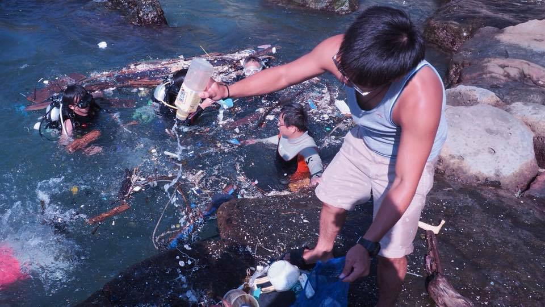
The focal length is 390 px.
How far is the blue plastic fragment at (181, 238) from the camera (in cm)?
453.1
